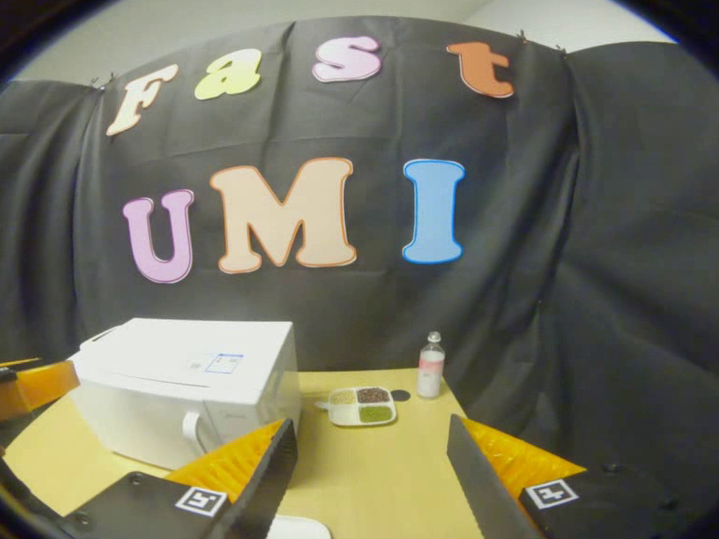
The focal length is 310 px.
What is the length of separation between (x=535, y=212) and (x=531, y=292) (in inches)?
10.19

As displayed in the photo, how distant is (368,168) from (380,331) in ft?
1.593

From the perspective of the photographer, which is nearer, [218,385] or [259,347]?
[218,385]

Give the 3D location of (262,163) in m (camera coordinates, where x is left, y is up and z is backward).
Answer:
(0.246, 0.312, -0.688)

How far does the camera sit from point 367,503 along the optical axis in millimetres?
334

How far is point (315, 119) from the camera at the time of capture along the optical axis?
2.233 feet

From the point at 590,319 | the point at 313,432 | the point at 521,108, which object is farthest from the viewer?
the point at 521,108

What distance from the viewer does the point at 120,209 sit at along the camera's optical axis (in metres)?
0.641

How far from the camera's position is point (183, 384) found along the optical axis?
0.336 m

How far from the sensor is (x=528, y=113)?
664mm

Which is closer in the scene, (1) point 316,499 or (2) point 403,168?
(1) point 316,499

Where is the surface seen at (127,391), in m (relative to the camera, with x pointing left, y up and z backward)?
(0.359, -0.195, -0.311)

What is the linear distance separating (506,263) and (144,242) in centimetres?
100.6

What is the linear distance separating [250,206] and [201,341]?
15.68 inches

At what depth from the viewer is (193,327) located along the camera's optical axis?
0.538 meters

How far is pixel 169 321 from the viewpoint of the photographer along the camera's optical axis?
56.4 centimetres

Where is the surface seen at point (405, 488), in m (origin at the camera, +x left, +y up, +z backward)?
(-0.076, -0.411, -0.364)

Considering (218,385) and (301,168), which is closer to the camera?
(218,385)

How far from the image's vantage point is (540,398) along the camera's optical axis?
736 mm

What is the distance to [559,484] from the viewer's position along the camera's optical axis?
52mm

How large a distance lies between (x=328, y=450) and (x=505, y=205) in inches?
30.80

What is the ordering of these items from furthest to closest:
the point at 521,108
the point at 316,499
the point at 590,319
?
the point at 521,108 → the point at 590,319 → the point at 316,499

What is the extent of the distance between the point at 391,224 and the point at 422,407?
1.666ft
